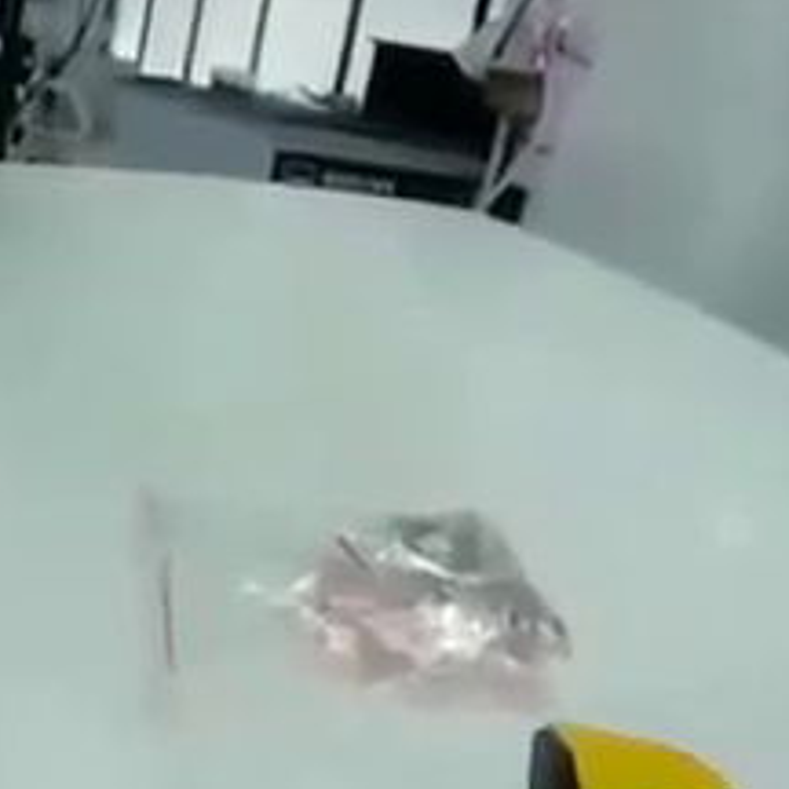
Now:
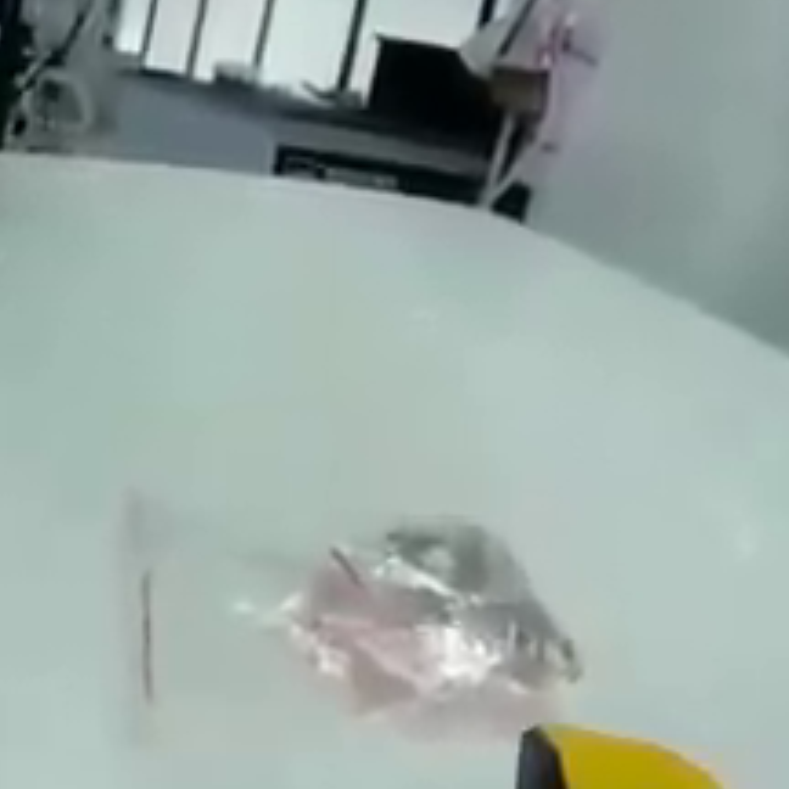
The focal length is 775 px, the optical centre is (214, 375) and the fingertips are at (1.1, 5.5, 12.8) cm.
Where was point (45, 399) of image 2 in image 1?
[57, 401]
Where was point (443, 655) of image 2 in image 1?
[441, 631]
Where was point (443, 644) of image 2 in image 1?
[441, 621]
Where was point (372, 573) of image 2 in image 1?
[375, 557]
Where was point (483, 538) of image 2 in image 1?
[479, 526]
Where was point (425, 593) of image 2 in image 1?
[424, 576]
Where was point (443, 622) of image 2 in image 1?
[442, 602]
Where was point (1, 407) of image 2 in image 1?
[14, 408]
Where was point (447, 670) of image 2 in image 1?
[445, 644]
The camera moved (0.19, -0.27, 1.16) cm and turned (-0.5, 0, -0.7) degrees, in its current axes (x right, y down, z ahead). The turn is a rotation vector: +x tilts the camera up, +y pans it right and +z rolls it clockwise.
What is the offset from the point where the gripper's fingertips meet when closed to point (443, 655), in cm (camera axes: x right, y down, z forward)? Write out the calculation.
In image 1: (441, 631)
Lens distortion: too large to triangulate
Depth ≈ 19.4 cm
Right of the camera ≈ 6.2 cm
Down from the camera ≈ 7.6 cm
Offset = (right, down, depth) − fingertips = (6.2, 7.6, 19.4) − (1.1, 5.5, 12.8) = (5.1, 2.1, 6.6) cm
Would closing now pinch that exact spot? no
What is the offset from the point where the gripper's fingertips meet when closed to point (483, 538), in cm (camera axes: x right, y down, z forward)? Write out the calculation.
In image 1: (479, 526)
Lens distortion: noticeable, but triangulation still works here
With the camera's turn undone = (479, 526) rotated by (0.5, 0, 0.7) degrees = (477, 522)
Disparity in y = 522 − 538 = -16 px
Pixels from centre = 522 − 375 = 147 px
Depth = (focal length × move down − pixels from centre × move ahead) ÷ disparity = (775 × (-0.27) − 147 × 1.16) ÷ (-16) = (-209.25 − 170.52) ÷ (-16) = -379.77 ÷ (-16) = 23.7 cm
Right of the camera ≈ 8.8 cm
Down from the camera ≈ 5.3 cm
Offset = (right, down, depth) − fingertips = (8.8, 5.3, 23.7) − (1.1, 5.5, 12.8) = (7.7, -0.2, 10.9) cm
Would closing now pinch that exact spot? no
